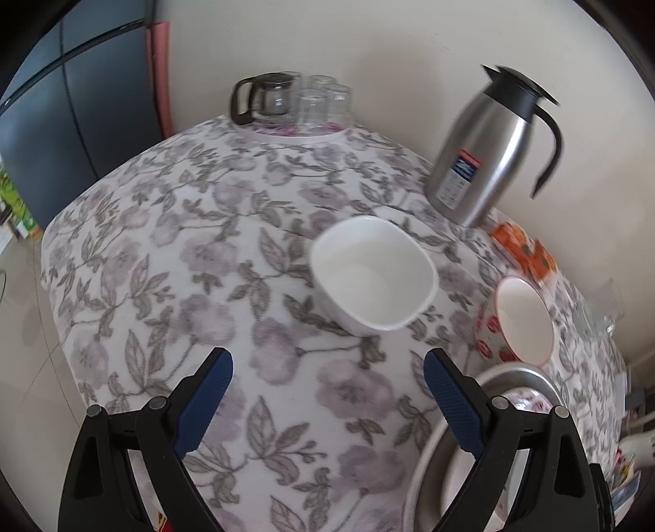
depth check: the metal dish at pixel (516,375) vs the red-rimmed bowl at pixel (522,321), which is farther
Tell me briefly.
The red-rimmed bowl.
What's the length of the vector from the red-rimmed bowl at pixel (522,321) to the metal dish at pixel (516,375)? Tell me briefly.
Roughly 119 millimetres.
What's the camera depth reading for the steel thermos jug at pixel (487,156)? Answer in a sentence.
I'd say 267 millimetres.
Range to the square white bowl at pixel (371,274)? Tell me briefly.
About 283 millimetres from the camera.
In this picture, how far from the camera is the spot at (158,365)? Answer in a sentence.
It's 196 millimetres away.
